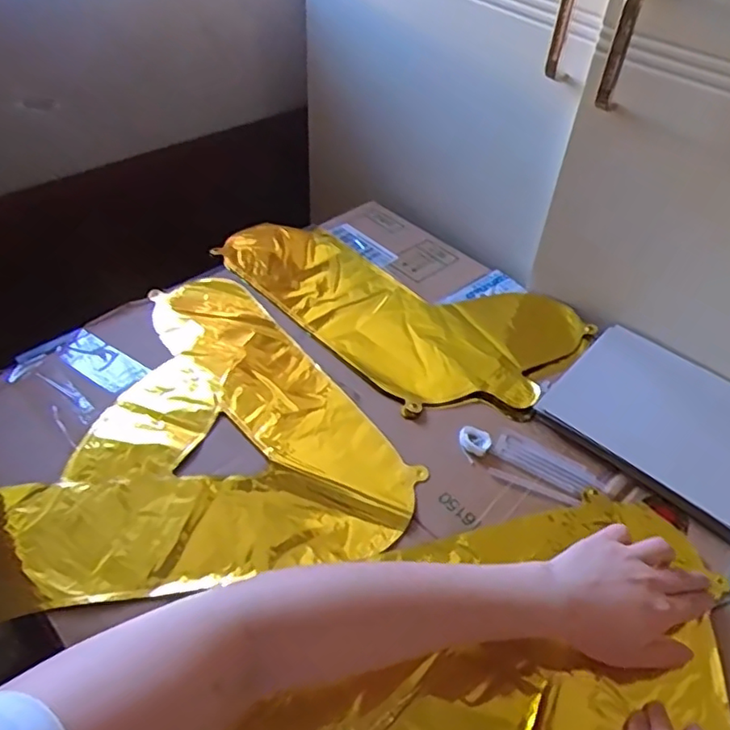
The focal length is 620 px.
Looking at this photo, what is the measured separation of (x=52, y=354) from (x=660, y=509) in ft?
1.95

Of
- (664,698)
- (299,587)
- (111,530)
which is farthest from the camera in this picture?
(111,530)

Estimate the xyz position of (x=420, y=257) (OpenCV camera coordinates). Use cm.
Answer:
(6.9, -13.4, 77.6)

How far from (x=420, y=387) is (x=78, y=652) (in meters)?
0.38

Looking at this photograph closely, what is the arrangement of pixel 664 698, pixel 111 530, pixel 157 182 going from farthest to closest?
pixel 157 182 → pixel 111 530 → pixel 664 698

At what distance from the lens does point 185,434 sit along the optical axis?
1.854 feet

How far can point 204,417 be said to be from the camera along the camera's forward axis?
579 mm

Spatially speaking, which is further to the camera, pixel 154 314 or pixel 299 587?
pixel 154 314

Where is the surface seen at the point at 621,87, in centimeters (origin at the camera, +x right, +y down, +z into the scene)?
(22.8, -24.7, 55.4)

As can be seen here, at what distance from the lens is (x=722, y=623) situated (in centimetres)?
46.7

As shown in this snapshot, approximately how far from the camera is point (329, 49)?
3.293 feet

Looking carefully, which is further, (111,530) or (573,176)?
(573,176)

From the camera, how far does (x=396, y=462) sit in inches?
21.85

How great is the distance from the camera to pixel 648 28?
1.709ft

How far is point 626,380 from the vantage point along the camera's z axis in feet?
2.03

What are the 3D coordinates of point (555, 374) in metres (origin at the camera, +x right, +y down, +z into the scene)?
(0.197, 0.010, 0.644)

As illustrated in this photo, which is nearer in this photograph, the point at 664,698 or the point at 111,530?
the point at 664,698

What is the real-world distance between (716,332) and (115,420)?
1.909ft

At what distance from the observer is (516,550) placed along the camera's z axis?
49.9 cm

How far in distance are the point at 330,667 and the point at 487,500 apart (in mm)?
219

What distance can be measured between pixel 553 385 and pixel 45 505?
468 millimetres

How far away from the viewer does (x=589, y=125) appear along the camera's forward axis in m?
0.60

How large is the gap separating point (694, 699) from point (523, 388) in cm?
28.6
